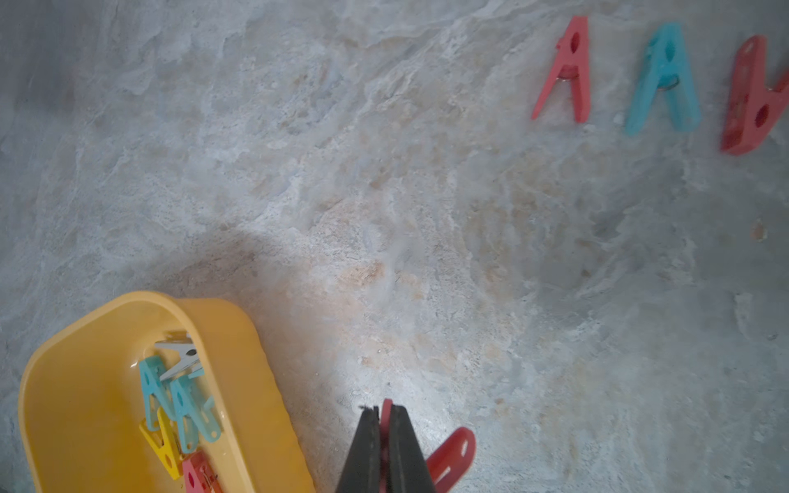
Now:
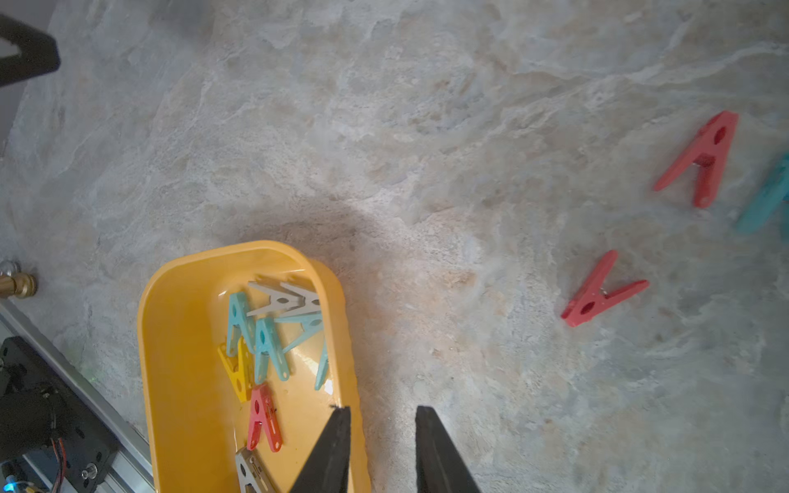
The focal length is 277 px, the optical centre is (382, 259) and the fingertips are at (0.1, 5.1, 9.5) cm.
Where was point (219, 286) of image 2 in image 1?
[129, 357]
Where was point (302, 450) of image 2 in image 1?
out of view
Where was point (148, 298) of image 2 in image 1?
[27, 394]
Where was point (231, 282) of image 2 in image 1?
[141, 348]
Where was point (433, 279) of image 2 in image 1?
[342, 281]
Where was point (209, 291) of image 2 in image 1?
[118, 366]
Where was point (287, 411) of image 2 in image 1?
[227, 474]
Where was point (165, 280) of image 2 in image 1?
[44, 368]
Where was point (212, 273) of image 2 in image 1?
[114, 345]
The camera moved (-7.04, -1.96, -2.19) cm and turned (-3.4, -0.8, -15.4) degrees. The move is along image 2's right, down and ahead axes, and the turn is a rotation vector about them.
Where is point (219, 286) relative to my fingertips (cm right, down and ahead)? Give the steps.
Same point in image 1: (129, 357)
Lens distortion: small
Without the rotation = (129, 357) rotated by (3.4, 0.8, 15.4) degrees = (125, 270)
Disparity in x = 125 - 219 = -94 px
Pixels from centre = 125 - 382 = -257 px
Depth = (focal length * move right - pixels from centre * move ahead) / disparity = (277 * (-7.04) - (-257) * (-2.19)) / (-94) = (-1950.08 - 562.83) / (-94) = -2512.91 / (-94) = 26.7 cm
Right of the camera ~ -15.8 cm
Down from the camera ~ 2.4 cm
From the fingertips = (right, down, depth) - fingertips = (-15.8, 2.4, 26.7) - (0.1, 5.1, 9.5) = (-15.9, -2.7, 17.2) cm
Would closing now pinch that exact spot? no
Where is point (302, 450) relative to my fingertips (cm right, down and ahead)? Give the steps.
Same point in image 1: out of view, so can't triangulate
Depth by eye ~ 25.2 cm
Right of the camera ~ -7.3 cm
Down from the camera ~ 16.2 cm
From the fingertips = (right, down, depth) - fingertips = (-7.3, 16.2, 25.2) - (0.1, 5.1, 9.5) = (-7.4, 11.1, 15.7) cm
Would closing now pinch that exact spot? no
